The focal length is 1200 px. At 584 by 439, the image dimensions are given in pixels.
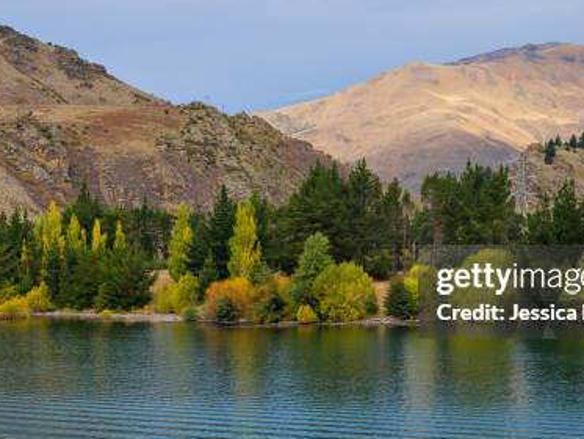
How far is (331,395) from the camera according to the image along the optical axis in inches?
2977

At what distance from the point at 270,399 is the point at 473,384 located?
13896 mm

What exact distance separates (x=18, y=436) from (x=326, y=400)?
62.8 feet

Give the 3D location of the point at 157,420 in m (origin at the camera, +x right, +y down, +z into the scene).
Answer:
(-7.58, 11.35, 68.27)

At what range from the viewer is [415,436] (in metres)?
63.1

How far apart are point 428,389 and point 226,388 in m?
13.3

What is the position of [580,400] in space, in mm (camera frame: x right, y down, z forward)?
(17554, 11030, 72863)

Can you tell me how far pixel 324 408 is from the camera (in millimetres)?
71135

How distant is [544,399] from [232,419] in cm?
1951

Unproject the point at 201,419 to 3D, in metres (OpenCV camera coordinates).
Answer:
(-5.15, 11.35, 68.75)

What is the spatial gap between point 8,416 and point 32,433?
5895 mm

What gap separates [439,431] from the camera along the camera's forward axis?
63999 mm

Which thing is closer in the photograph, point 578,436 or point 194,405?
point 578,436

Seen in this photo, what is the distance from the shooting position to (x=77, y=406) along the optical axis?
2904 inches

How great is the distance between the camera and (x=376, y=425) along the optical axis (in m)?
66.2

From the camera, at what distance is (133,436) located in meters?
64.1

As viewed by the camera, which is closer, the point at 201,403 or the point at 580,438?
the point at 580,438

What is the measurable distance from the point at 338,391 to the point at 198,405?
9536 mm

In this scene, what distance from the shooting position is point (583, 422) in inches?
2588

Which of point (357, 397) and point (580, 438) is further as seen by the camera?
point (357, 397)

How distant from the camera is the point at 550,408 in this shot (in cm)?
7007
